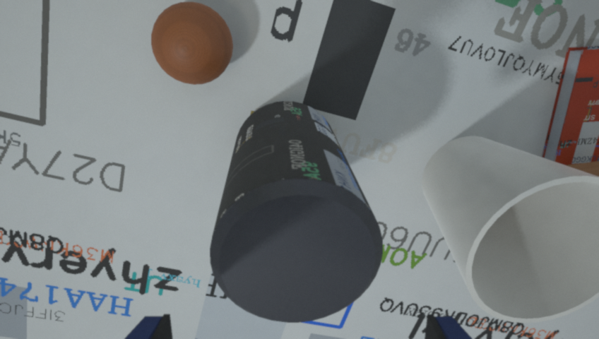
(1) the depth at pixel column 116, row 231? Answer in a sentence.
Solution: Relative to the camera, pixel column 116, row 231 sits at a depth of 0.267 metres.
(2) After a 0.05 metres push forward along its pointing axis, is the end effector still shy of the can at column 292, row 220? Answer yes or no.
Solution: No.
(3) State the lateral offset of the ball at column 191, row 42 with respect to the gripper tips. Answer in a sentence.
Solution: The left/right gap between the gripper fingers and the ball at column 191, row 42 measures 0.052 metres left.
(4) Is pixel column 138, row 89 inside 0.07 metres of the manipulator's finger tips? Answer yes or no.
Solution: No.
